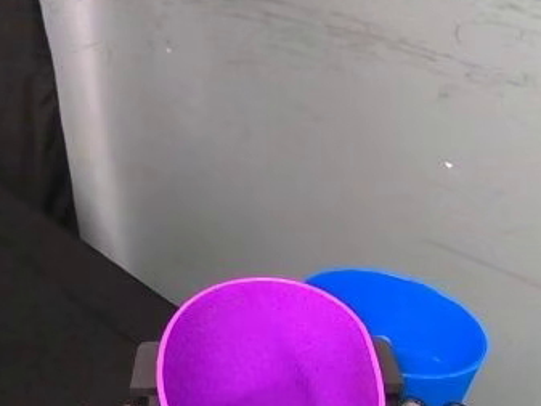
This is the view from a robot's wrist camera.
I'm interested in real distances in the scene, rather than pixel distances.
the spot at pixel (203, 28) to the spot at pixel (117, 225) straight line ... 45 centimetres
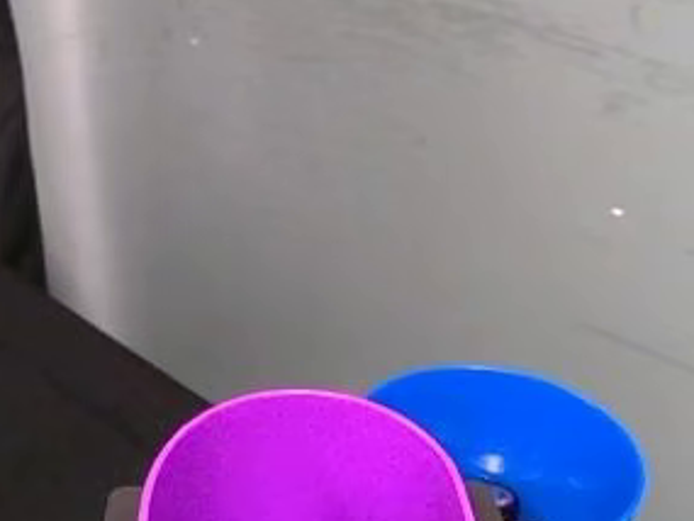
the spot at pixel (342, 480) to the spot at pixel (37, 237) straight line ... 86 centimetres
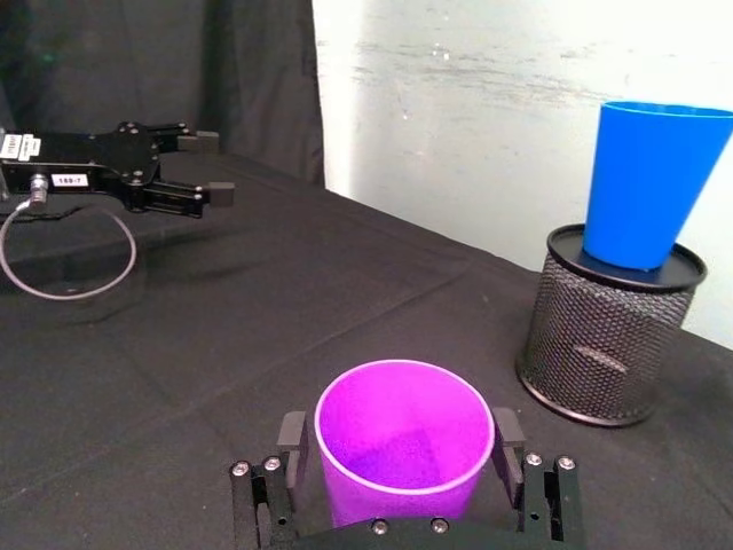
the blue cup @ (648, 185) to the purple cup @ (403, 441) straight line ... 17 centimetres
